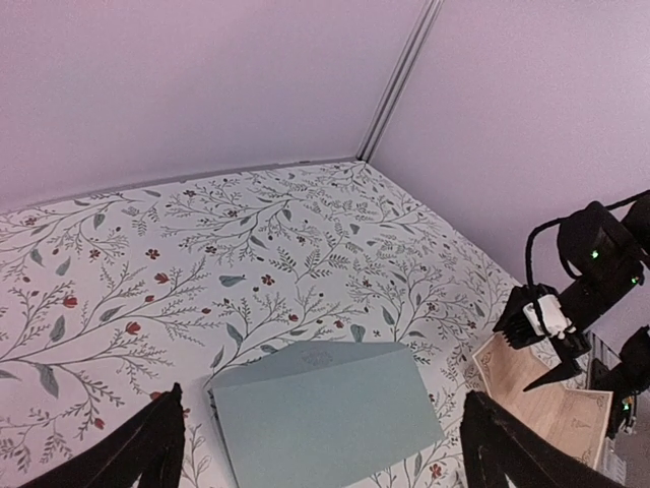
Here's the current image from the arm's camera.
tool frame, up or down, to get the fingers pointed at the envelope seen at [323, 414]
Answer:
down
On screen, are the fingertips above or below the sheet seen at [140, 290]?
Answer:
below
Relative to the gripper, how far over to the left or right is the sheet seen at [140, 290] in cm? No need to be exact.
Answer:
19 left
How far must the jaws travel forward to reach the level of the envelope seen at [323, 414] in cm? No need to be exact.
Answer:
13
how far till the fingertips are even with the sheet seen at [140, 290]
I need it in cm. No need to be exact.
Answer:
21
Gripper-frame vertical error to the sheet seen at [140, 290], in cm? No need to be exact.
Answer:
10 down
